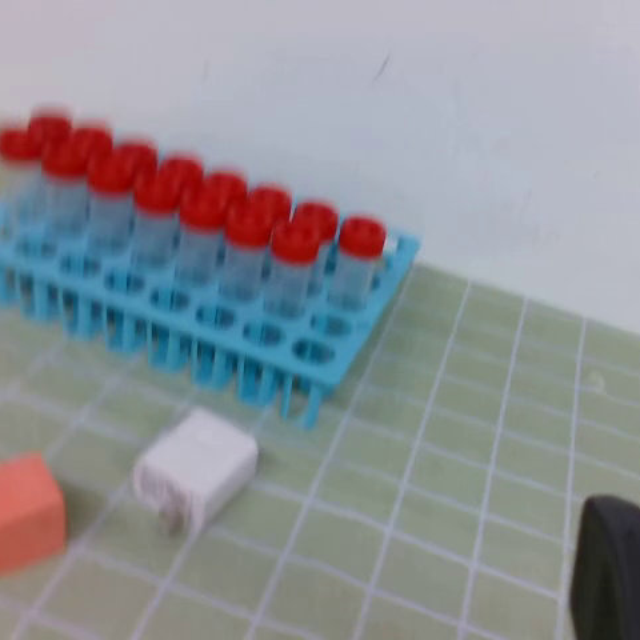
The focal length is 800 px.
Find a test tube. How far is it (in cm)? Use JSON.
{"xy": [362, 234], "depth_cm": 49.0}
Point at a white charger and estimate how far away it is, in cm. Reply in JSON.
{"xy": [199, 466], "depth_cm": 41.9}
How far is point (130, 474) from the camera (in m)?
0.44
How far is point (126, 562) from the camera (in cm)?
39.9
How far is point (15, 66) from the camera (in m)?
0.71
